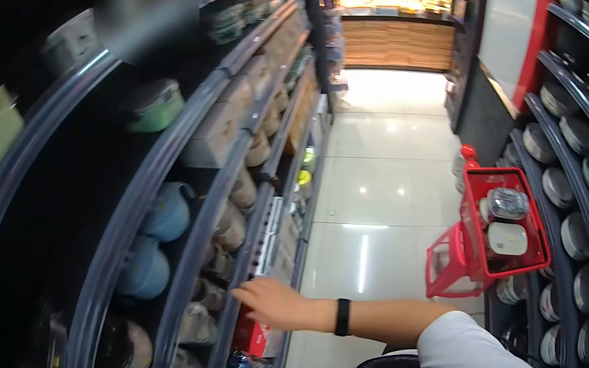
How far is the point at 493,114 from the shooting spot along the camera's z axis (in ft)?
4.144

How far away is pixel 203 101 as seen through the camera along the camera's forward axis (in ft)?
1.988

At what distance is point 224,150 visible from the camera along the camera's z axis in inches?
30.00

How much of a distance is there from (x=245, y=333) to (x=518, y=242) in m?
1.248

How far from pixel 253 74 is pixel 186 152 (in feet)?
1.469

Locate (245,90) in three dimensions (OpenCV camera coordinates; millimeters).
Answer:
(-190, -346, 905)

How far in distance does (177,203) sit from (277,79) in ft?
2.562

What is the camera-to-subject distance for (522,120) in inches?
38.14

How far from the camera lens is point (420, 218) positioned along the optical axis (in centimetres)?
180.0

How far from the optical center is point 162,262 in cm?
55.4

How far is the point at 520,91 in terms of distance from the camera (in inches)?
35.71

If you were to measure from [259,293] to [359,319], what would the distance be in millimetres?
175

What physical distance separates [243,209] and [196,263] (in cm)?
39.5

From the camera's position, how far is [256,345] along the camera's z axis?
102.4 centimetres

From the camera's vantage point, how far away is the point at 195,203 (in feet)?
2.298

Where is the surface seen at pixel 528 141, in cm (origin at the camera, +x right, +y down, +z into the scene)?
(119.6, -19.8, 88.9)

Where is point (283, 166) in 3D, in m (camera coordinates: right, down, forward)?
(-0.063, -0.098, 1.427)

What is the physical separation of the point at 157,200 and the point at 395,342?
0.634 m
